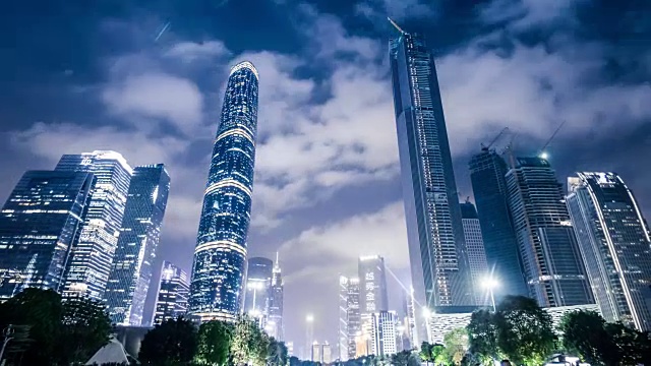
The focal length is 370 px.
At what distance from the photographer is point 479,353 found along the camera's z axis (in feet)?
245

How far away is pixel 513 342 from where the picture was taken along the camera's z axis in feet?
196

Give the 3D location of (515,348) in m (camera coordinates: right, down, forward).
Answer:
(30.13, 26.25, 58.97)

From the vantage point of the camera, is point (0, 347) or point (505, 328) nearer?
point (0, 347)

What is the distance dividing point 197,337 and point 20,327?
33.2 meters

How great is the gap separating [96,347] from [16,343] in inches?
448

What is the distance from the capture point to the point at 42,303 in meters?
42.4

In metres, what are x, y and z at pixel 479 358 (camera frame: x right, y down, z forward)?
(32.32, 36.80, 77.88)

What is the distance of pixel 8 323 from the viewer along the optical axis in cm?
3834

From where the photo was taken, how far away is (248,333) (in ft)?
256

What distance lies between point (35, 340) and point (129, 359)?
1201 inches

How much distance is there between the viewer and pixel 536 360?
57.4 m

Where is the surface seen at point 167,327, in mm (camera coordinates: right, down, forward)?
(-26183, 23994, 61469)

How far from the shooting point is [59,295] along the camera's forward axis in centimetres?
4834

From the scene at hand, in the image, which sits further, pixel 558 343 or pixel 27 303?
pixel 558 343

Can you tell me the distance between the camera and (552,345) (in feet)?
195

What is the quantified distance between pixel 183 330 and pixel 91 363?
13368 millimetres

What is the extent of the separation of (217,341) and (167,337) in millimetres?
8937

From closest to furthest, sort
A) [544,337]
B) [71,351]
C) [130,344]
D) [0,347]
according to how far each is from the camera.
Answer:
1. [0,347]
2. [71,351]
3. [544,337]
4. [130,344]

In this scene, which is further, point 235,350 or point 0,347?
point 235,350

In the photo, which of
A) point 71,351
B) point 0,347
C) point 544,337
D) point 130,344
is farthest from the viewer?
point 130,344

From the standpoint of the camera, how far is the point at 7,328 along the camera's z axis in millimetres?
35156

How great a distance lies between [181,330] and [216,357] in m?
7.84
